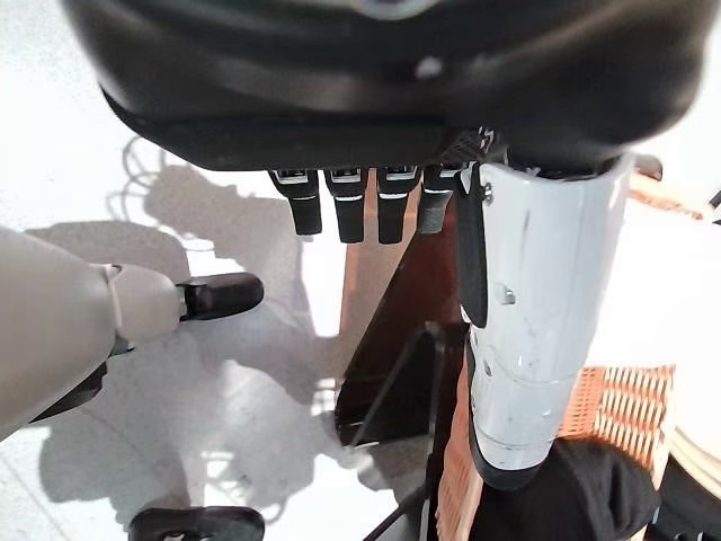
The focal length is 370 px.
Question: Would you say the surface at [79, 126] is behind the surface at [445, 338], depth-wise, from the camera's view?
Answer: Yep.

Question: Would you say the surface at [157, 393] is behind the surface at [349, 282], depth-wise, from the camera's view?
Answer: Nope.

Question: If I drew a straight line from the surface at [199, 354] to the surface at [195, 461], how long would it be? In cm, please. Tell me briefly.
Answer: approx 16 cm

